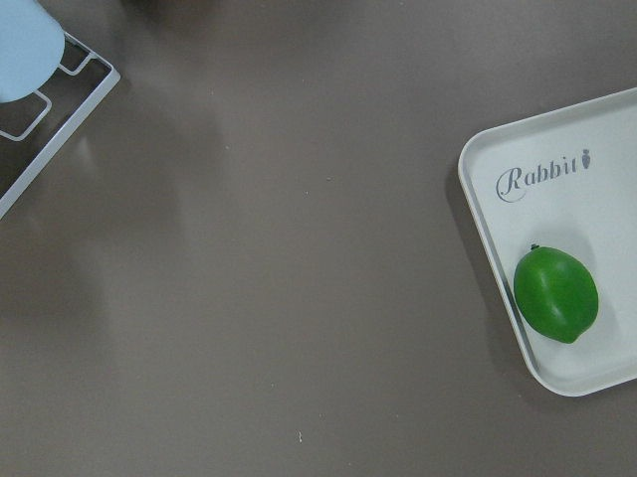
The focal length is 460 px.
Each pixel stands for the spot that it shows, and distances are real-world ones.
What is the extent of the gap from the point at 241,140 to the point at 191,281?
126 millimetres

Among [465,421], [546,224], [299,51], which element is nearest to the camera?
[465,421]

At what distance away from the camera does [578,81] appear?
0.40 metres

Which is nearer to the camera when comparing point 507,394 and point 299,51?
point 507,394

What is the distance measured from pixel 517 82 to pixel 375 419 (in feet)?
1.01

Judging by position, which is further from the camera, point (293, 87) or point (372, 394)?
point (293, 87)

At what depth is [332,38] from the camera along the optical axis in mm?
411

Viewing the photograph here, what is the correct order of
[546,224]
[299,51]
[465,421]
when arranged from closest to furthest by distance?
[465,421] < [546,224] < [299,51]

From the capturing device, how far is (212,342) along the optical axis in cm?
36.7

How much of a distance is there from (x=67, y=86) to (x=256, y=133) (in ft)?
0.55

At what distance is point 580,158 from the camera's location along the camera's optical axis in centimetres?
38.9

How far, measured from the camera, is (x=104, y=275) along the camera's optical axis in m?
0.38

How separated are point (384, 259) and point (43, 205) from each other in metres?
0.29

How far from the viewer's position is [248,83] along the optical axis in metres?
0.40

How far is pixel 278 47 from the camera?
40.9 centimetres

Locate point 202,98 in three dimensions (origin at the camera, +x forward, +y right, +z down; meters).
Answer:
(0.401, -0.101, -0.124)

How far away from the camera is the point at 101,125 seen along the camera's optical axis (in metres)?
0.40

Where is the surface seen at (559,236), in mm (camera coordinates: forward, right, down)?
(378, 197, -4)

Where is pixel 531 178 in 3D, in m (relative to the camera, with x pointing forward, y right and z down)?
(0.387, 0.178, -0.053)

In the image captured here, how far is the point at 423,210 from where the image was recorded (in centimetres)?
38.4

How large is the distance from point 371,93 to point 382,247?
13.6 centimetres

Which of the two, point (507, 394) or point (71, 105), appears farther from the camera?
point (71, 105)

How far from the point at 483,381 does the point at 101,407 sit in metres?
0.30
